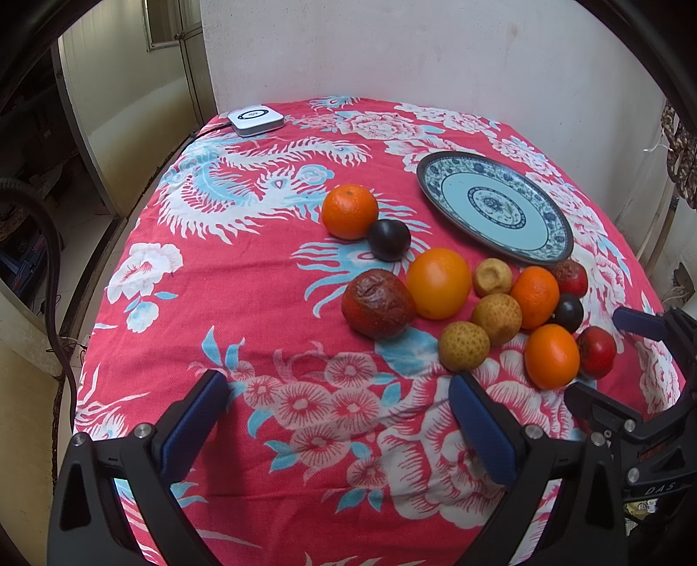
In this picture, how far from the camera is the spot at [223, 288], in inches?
The depth is 5.6 in.
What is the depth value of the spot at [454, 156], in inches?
The depth is 8.5 in.
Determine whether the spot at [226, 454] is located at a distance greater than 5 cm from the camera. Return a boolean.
True
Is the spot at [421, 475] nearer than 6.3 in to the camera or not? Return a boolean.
True
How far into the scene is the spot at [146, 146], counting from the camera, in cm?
It's roughly 110.3 cm from the lens.
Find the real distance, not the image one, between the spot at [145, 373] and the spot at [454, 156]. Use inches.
roughly 11.8 in
